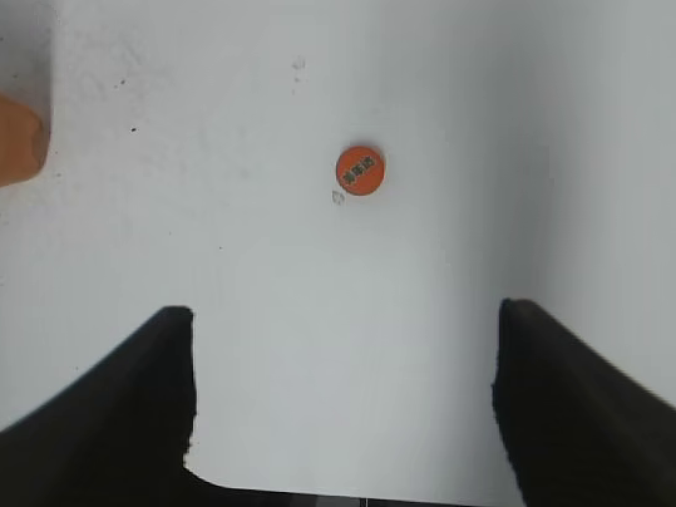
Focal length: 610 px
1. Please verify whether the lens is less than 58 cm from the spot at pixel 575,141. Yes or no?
yes
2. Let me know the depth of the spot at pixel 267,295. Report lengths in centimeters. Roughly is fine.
Looks like 39 cm.
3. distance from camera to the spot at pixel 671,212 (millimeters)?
354 mm.
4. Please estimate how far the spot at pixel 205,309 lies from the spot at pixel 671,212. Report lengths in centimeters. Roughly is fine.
29 cm
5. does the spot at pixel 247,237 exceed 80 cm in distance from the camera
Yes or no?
no
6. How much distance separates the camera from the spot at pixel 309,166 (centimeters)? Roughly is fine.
Around 37 cm.
